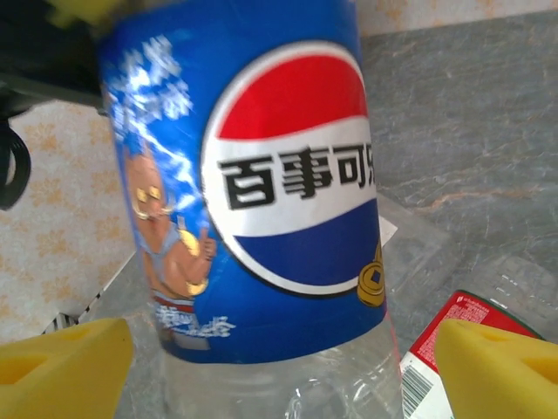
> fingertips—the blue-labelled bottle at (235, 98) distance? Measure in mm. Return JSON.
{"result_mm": 63}
